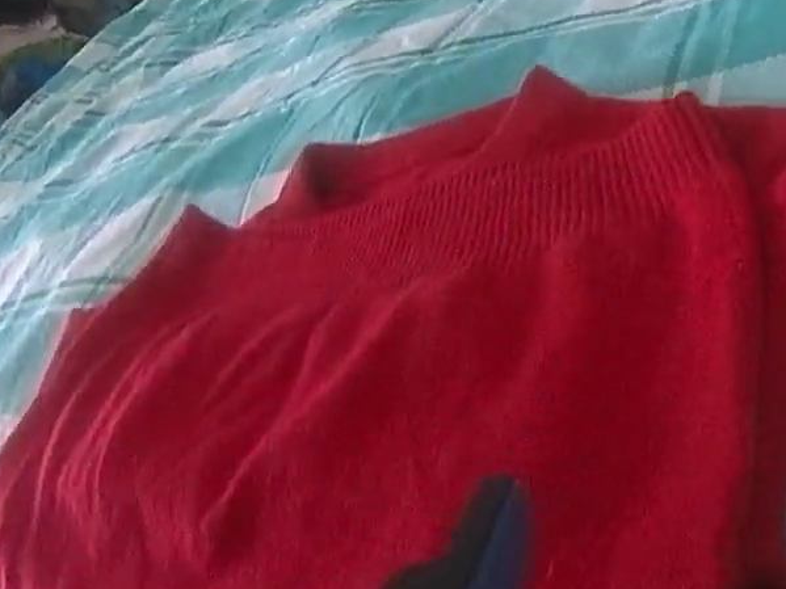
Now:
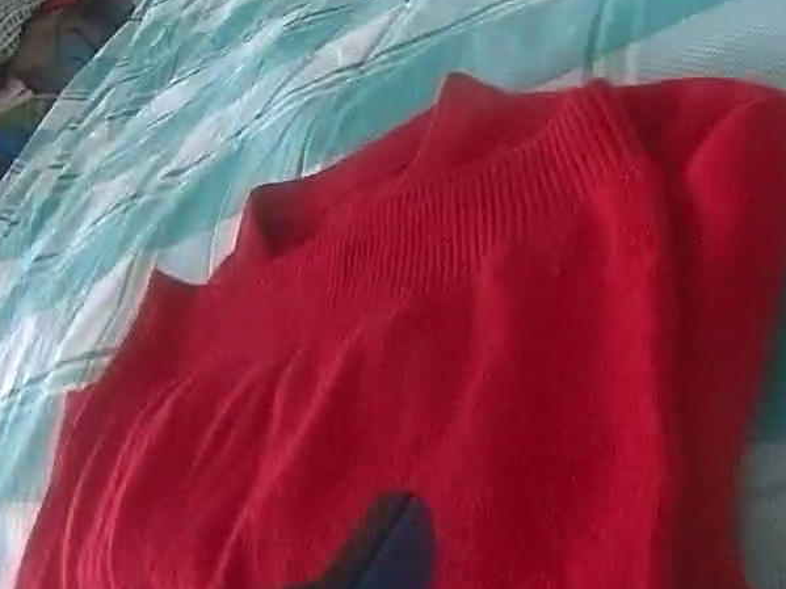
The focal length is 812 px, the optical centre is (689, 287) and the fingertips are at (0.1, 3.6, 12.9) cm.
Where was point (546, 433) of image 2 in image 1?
[608, 409]
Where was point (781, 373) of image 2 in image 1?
out of view
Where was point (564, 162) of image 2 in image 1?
[648, 164]
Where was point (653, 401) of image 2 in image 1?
[725, 393]
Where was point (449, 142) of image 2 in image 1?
[527, 130]
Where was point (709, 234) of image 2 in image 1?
out of view
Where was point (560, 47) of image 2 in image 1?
[642, 66]
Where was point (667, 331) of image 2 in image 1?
[744, 330]
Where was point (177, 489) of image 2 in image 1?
[184, 418]
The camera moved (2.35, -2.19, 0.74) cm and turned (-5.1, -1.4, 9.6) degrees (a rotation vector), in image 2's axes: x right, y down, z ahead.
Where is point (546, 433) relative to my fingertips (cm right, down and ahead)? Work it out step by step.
Same point in image 1: (608, 409)
Lens distortion: small
Without the rotation = (608, 409) rotated by (5.1, 1.4, -9.6) degrees = (644, 346)
Disparity in x = 644 − 546 = 98 px
Pixels from centre = 644 − 689 = -45 px
Depth = (focal length × move right − pixels from centre × move ahead) / disparity = (812 × 2.35 − (-45) × 0.74) / 98 = (1908.2 − (-33.3)) / 98 = 1941.5 / 98 = 19.8 cm
Right of the camera = (x − centre x) × depth / focal length = (546 − 689) × 19.8 / 812 = -3.5 cm
Down from the camera = (y − centre y) × depth / focal length = (433 − 287) × 19.8 / 812 = 3.6 cm
Offset = (right, down, depth) − fingertips = (-3.5, 3.6, 19.8) − (0.1, 3.6, 12.9) = (-3.6, 0.0, 6.9) cm
If I closed now, would that point be between the fingertips? no
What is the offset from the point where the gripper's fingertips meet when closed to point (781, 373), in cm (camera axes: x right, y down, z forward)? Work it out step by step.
Same point in image 1: out of view, so can't triangulate
Depth by eye ≈ 19.4 cm
Right of the camera = (x − centre x) × depth / focal length = (781 − 689) × 19.4 / 812 = 2.2 cm
Down from the camera = (y − centre y) × depth / focal length = (373 − 287) × 19.4 / 812 = 2.1 cm
Offset = (right, down, depth) − fingertips = (2.2, 2.1, 19.4) − (0.1, 3.6, 12.9) = (2.1, -1.5, 6.5) cm
If I closed now, would that point be between the fingertips? no
